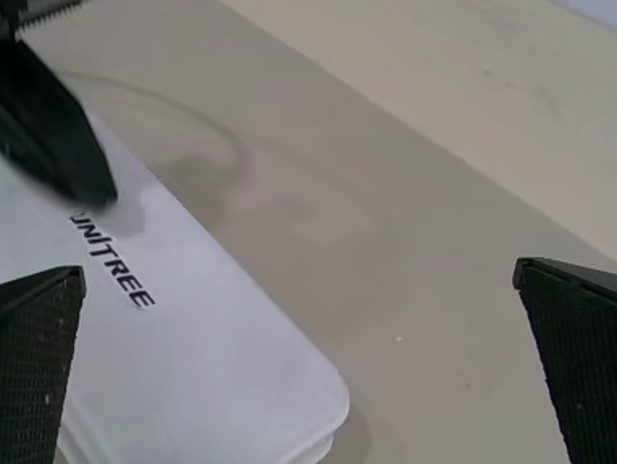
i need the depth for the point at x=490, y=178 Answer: 38 centimetres
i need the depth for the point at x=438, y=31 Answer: 54 centimetres
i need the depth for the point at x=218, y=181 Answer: 31 centimetres
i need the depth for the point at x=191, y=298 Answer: 22 centimetres
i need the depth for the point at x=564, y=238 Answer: 35 centimetres
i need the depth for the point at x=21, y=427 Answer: 7 centimetres
